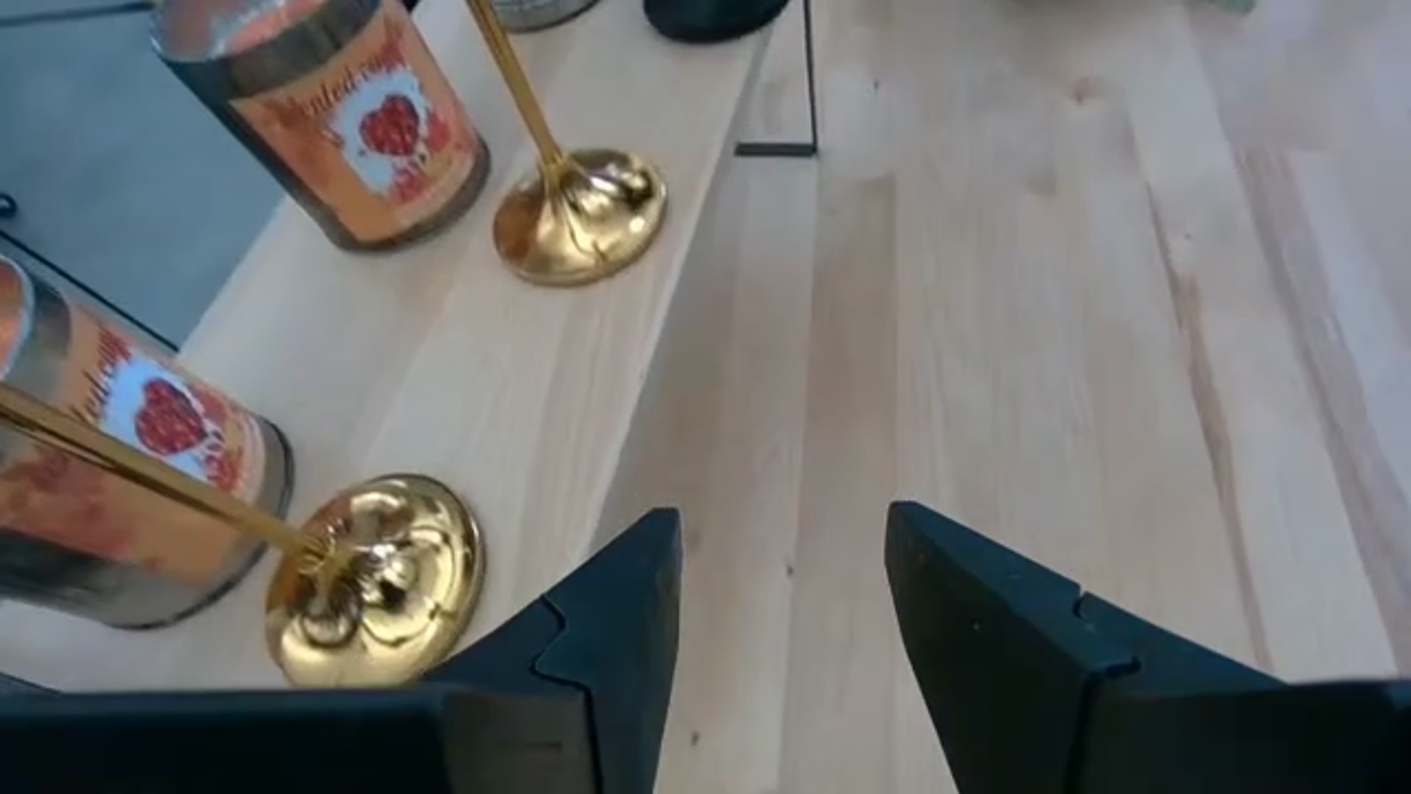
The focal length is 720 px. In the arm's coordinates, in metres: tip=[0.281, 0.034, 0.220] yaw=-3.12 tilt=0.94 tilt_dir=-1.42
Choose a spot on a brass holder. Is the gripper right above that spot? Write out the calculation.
Brass holder: at (380, 574)
Spot straight below the gripper: (830, 746)
Error right in the picture: about -0.114 m
Error up in the picture: about 0.023 m
Picture right, in the arm's axes = (cos(yaw), sin(yaw)) = (cos(-3.12), sin(-3.12)) = (-1.000, -0.022)
Picture up, in the arm's axes = (-sin(yaw), cos(yaw)) = (0.022, -1.000)
Move = error right * picture right + error up * picture up = -0.114 * (-1.000, -0.022) + 0.023 * (0.022, -1.000) = (0.115, -0.020) m
Goal = tip + move = (0.281, 0.034) + (0.115, -0.020) = (0.396, 0.014) m
Distance to move = sqrt(0.115^2 + (-0.020)^2) = 0.117 m
Lined up (within 0.02 m)? 0.117 >= 0.02, so no
